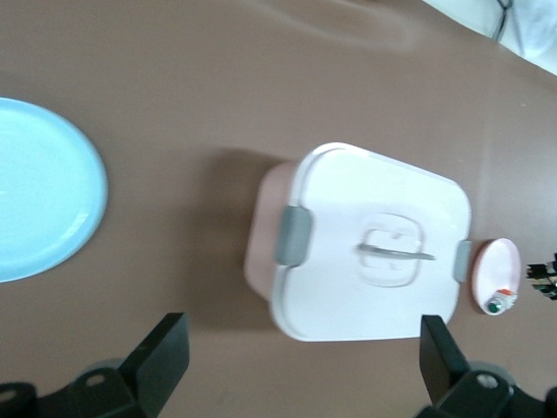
[INFO] left or right from the jaws to the light blue plate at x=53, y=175: left
[INFO] fingertips to the light blue plate along approach axis (centimeters): 26.8
[INFO] Cam view up-or-down from the tool axis for the light blue plate: up
